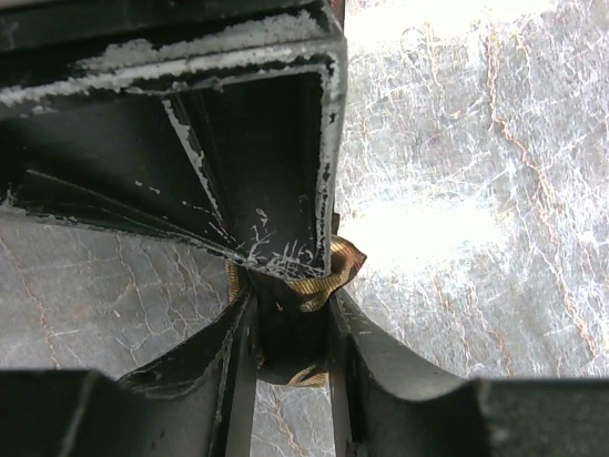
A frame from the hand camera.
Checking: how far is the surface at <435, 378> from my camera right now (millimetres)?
72 mm.
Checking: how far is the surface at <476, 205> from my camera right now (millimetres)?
156 mm.
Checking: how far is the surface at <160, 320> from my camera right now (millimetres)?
156 mm.
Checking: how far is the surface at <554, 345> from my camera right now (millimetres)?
171 mm.
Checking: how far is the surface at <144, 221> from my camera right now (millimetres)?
92 mm.
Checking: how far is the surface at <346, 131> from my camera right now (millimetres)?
146 mm.
